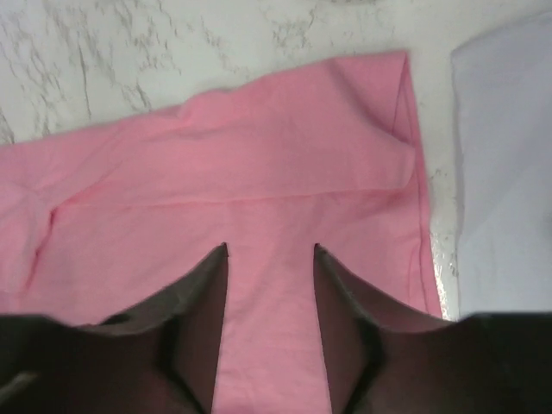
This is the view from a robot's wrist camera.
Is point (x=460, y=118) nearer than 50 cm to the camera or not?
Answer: Yes
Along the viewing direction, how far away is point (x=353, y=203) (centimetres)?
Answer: About 28.3 cm
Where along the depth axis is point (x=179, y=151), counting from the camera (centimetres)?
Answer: About 34.0 cm
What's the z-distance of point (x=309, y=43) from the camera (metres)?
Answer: About 0.293 m
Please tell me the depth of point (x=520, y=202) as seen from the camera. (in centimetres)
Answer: About 23.9 cm
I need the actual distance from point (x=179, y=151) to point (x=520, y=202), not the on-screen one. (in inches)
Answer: About 11.6 in
